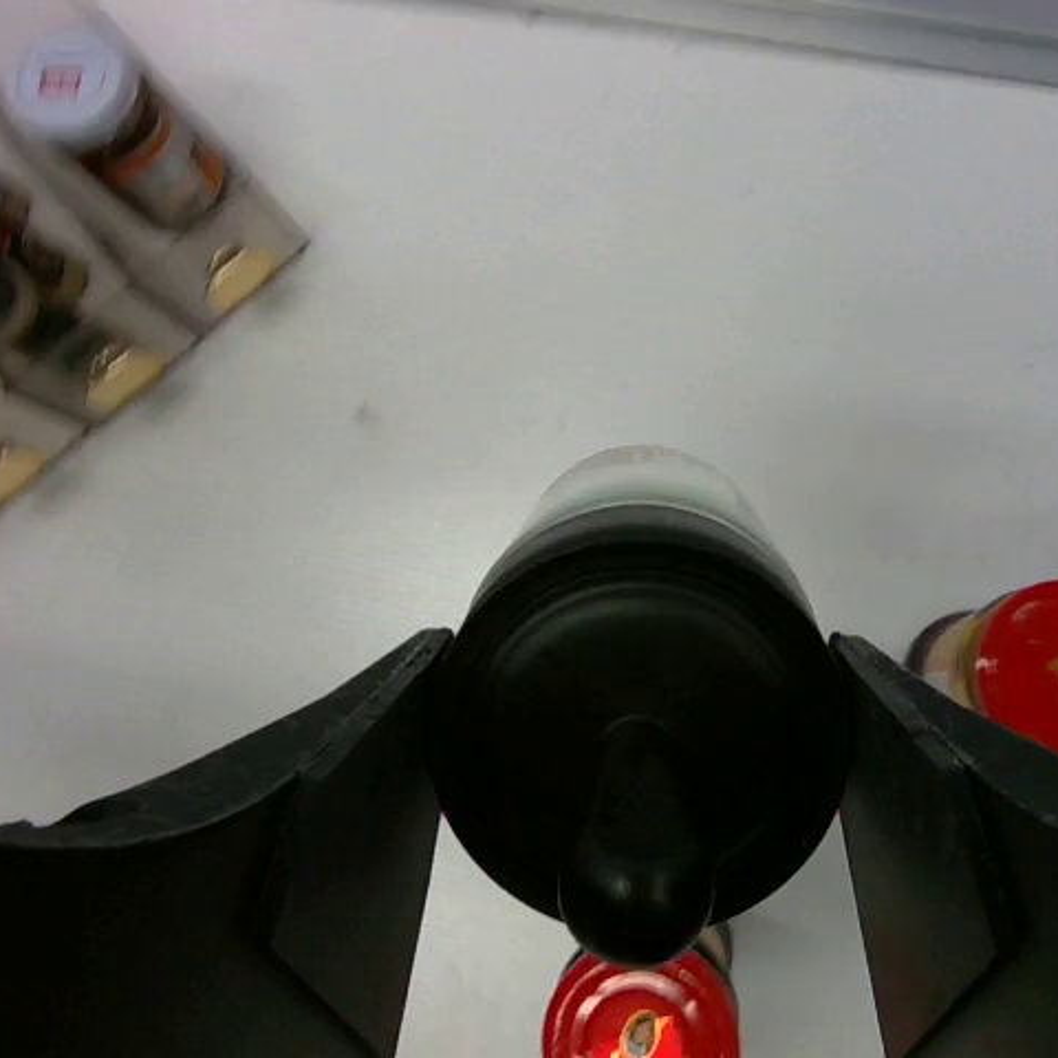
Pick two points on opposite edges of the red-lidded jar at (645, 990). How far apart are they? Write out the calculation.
Physical span ~ 5.8 cm
Edges: (556, 990), (732, 990)
Span in the image = 732 - 556 = 176 px
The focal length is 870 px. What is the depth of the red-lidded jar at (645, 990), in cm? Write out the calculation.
Distance from the camera = focal length * physical span / span in the image = 870 * 5.8 / 176 = 28.7 cm
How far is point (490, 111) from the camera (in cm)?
50.2
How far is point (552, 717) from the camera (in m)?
0.11
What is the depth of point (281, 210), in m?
0.50
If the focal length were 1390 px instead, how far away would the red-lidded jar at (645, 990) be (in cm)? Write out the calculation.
Distance from the camera = focal length * physical span / span in the image = 1390 * 5.8 / 176 = 45.8 cm
